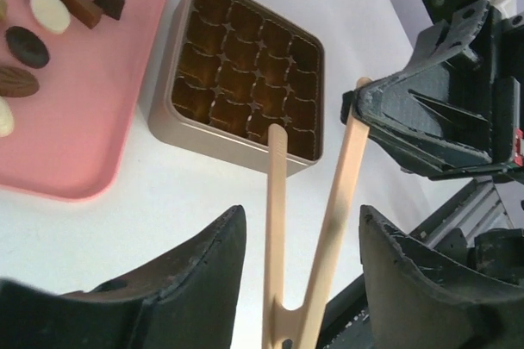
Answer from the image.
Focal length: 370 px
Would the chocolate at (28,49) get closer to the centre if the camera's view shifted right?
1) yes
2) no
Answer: 2
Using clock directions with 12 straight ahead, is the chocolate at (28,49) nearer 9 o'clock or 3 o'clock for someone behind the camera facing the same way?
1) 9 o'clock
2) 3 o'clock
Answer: 1
